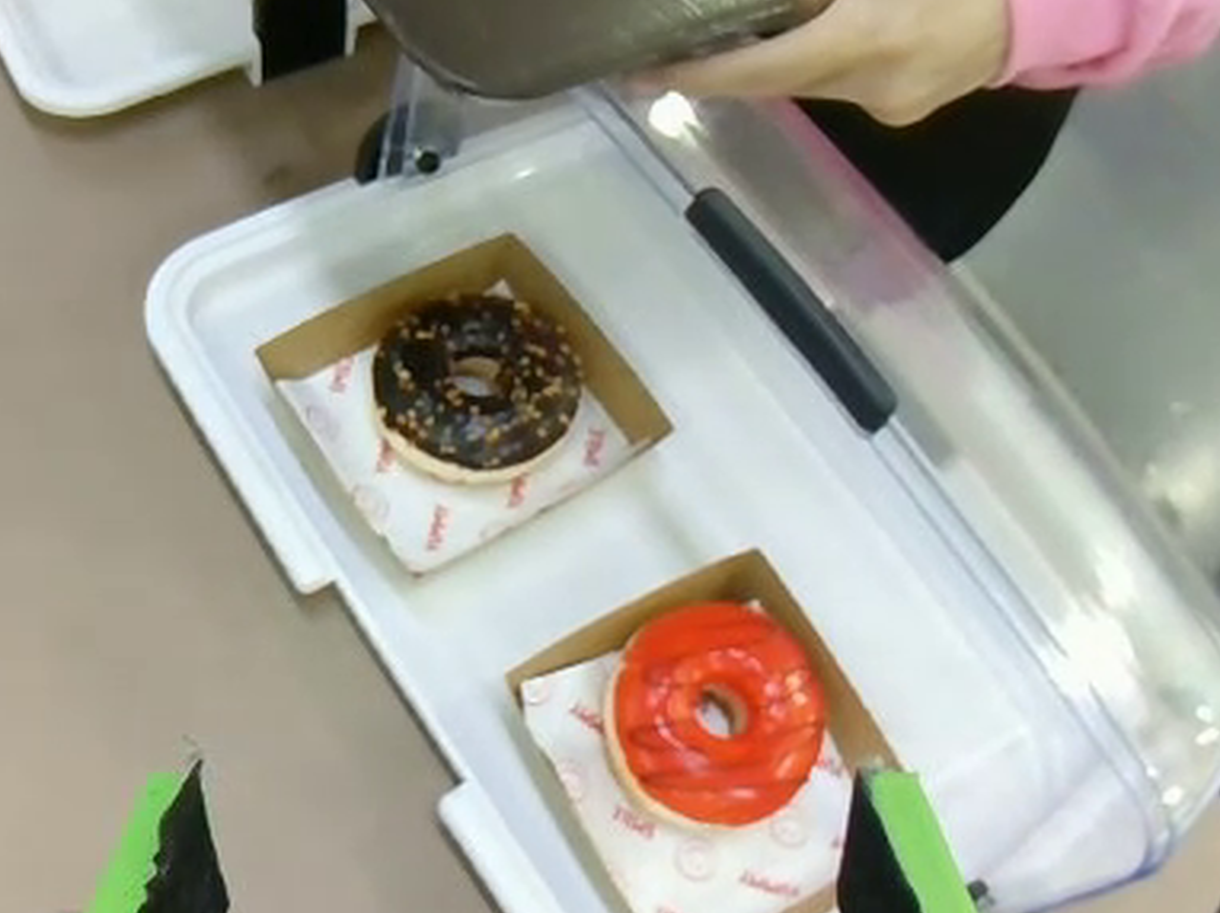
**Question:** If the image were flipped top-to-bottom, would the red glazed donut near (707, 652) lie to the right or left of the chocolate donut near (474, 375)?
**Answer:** Right.

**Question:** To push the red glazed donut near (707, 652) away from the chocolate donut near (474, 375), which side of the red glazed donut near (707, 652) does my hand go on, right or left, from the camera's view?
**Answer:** Left.

